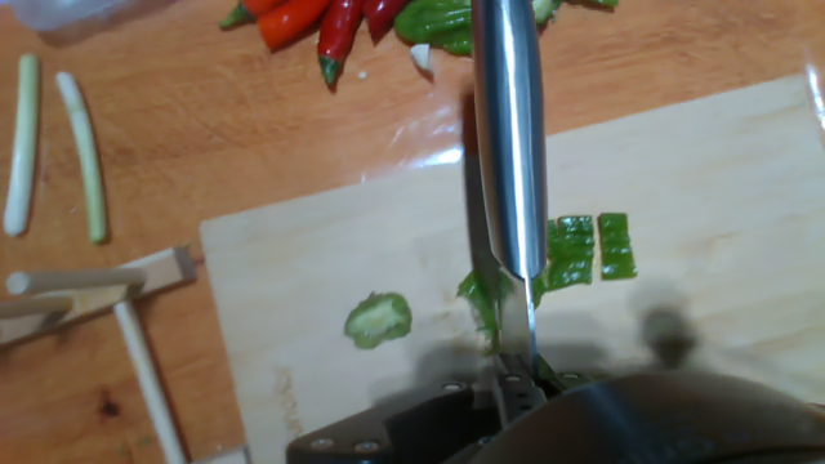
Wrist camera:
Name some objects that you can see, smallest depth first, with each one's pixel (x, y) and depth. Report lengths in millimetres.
- green pepper piece: [562, 273], 305 mm
- green pepper: [618, 261], 306 mm
- green pepper: [570, 239], 306 mm
- green pepper piece: [554, 237], 306 mm
- green pepper piece: [576, 233], 306 mm
- green pepper piece: [473, 289], 308 mm
- green pepper piece: [379, 319], 308 mm
- wooden cutting board: [722, 195], 309 mm
- red chili pepper: [339, 26], 322 mm
- green pepper piece: [456, 43], 327 mm

